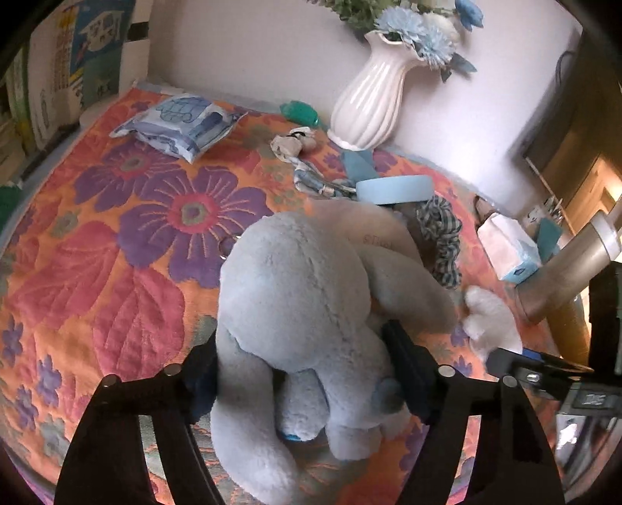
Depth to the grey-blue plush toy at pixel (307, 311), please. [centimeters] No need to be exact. 8 cm, roughly.
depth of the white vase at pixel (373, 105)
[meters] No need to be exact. About 0.24 m from the camera.
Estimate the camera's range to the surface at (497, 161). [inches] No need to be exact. Somewhere near 16 in.
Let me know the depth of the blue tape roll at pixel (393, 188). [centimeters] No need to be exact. I'd estimate 17 cm.
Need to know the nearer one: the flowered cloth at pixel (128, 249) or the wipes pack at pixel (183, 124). It's the flowered cloth.
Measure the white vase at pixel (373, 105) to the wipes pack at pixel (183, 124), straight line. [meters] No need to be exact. That's roughly 0.22 m.
